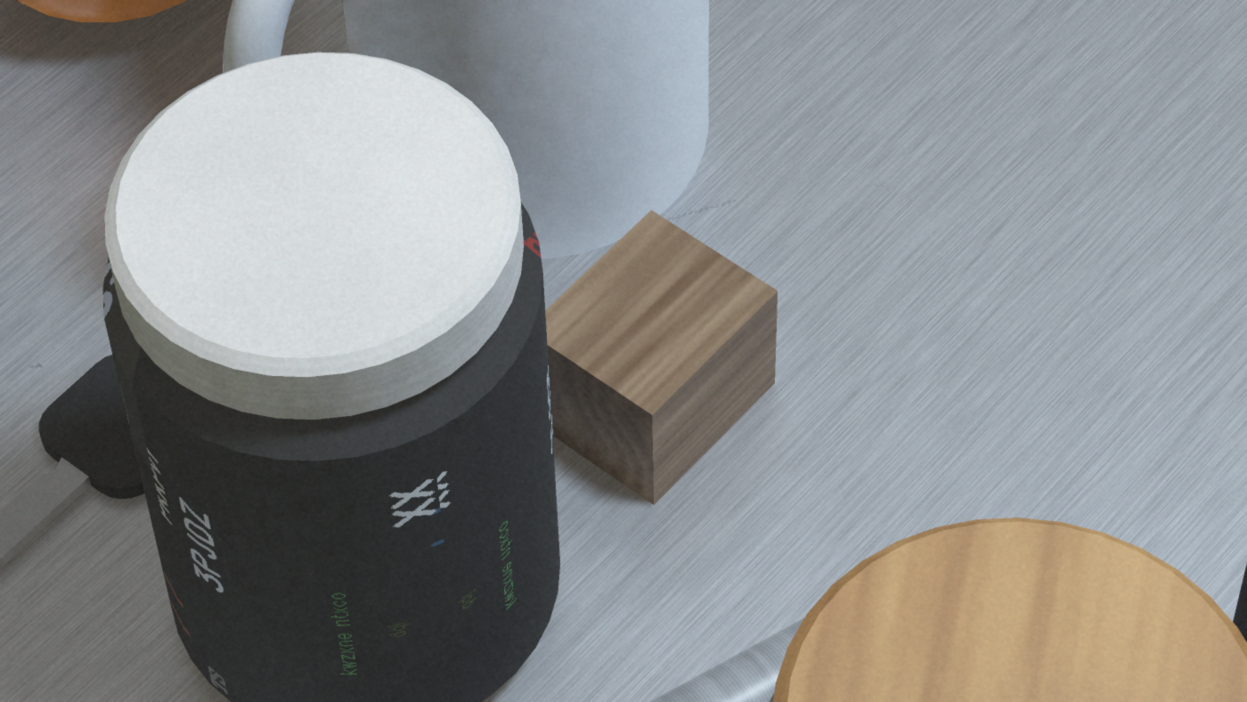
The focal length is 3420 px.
direct distance the jar located at (337, 382)–the block located at (657, 355) (m) = 0.111
sensor-to-block located at (657, 355) distance (m) = 0.612
distance from camera to the point at (408, 195) (m) = 0.528
viewer distance to the jar located at (337, 382) (m) = 0.513
the point at (1040, 697) depth estimate (m) = 0.453
camera depth of the point at (1046, 585) (m) = 0.464
the point at (451, 624) distance from lens (m) = 0.571
